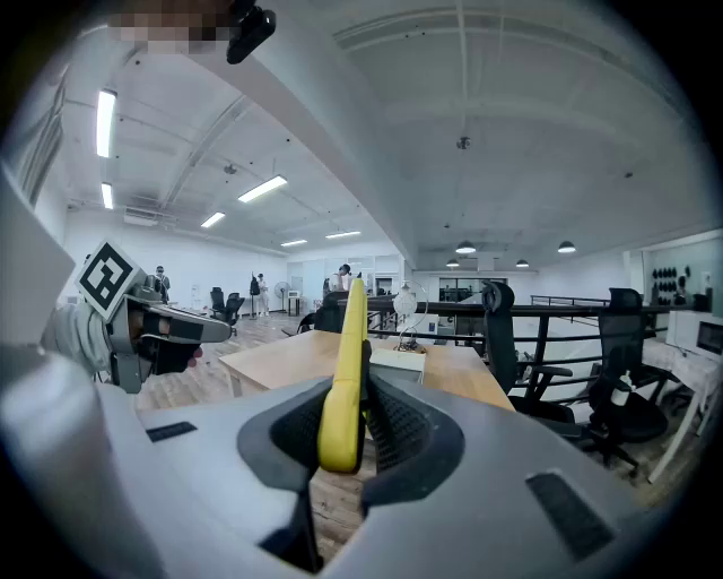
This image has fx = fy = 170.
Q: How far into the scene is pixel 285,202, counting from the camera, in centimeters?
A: 412.7 cm
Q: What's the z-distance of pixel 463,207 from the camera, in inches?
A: 139.2 in
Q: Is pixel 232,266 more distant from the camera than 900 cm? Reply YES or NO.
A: NO
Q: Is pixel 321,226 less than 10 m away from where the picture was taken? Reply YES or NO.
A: YES
